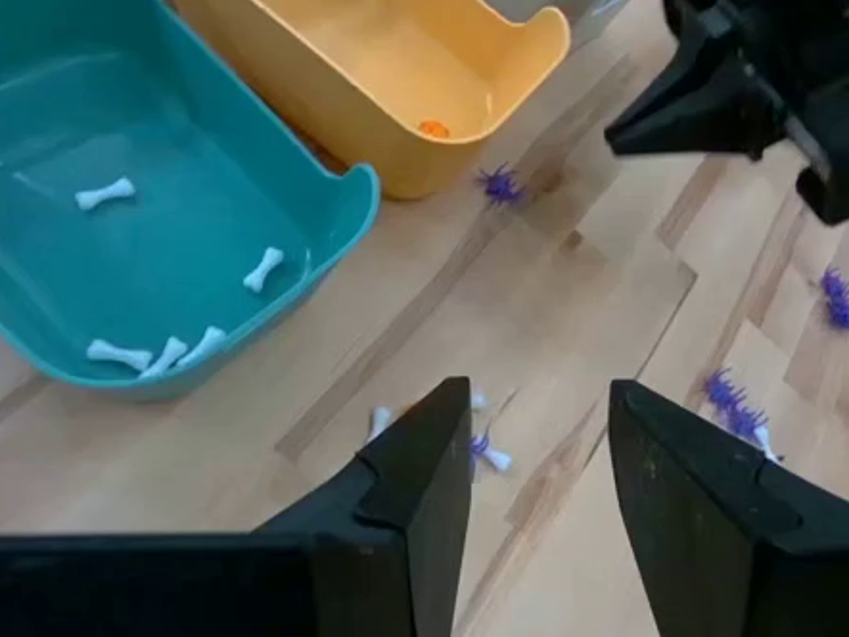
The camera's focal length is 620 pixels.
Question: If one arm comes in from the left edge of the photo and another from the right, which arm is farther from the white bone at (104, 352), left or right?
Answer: Right

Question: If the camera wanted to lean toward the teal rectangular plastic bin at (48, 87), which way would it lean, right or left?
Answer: Left

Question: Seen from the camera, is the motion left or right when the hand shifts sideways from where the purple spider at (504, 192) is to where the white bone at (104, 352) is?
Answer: Left

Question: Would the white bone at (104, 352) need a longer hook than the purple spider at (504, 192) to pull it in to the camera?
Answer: No

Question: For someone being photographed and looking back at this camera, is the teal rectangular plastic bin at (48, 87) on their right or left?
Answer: Right

